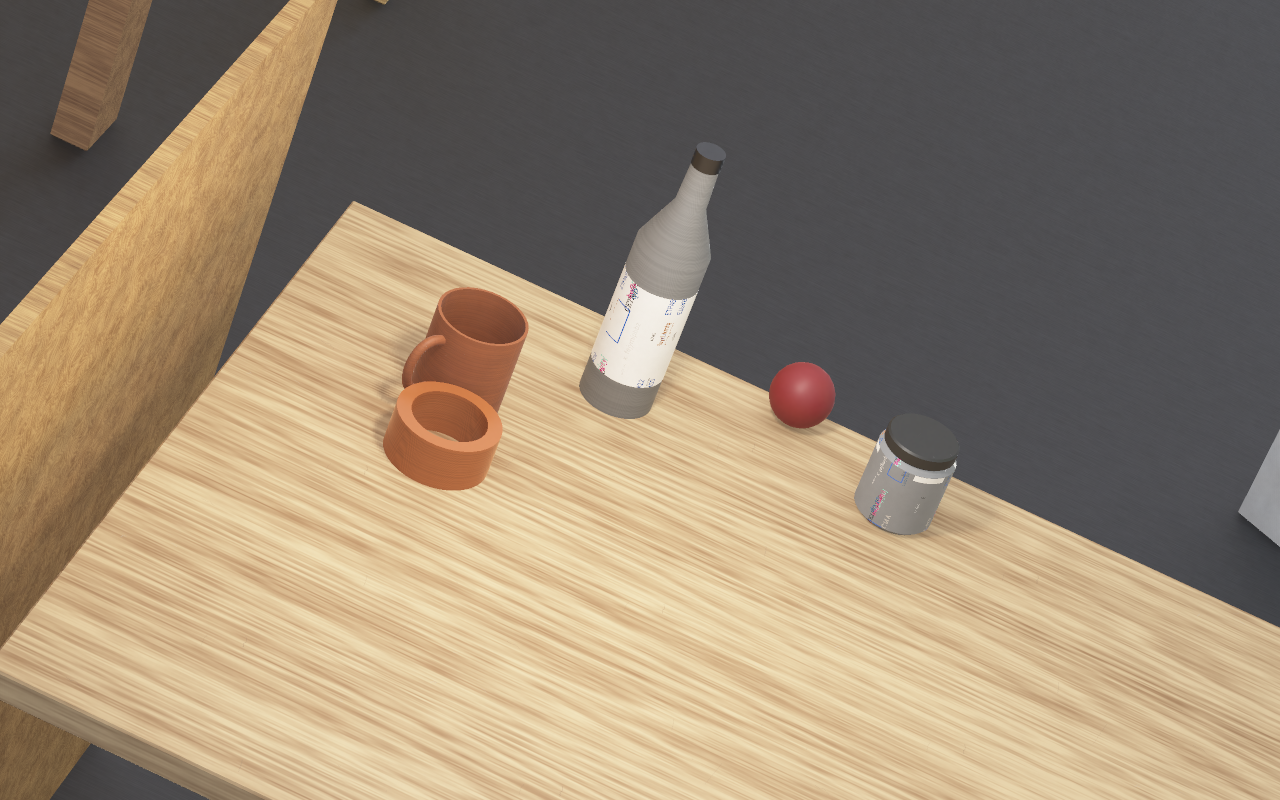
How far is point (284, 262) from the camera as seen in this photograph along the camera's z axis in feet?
19.205

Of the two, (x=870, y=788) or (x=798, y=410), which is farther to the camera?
(x=798, y=410)

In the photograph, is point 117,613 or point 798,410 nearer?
point 117,613

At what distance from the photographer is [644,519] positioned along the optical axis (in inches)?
167.36

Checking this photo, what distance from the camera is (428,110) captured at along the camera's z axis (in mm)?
6265

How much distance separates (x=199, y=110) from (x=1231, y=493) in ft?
7.891

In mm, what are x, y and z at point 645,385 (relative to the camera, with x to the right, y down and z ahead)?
(5, -14, 4354)

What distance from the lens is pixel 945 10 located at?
274.92 inches

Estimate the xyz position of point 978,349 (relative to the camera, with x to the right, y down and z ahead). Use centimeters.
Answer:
(47.6, -7.1, 622.4)

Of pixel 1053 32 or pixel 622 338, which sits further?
pixel 1053 32

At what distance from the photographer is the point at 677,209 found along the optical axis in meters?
4.260

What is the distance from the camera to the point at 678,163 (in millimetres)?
6365

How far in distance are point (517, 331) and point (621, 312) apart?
0.106 meters

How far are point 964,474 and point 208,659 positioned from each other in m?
2.240

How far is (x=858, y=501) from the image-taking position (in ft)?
14.328

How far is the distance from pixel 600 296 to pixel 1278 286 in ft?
3.855

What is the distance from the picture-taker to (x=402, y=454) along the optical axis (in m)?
4.180

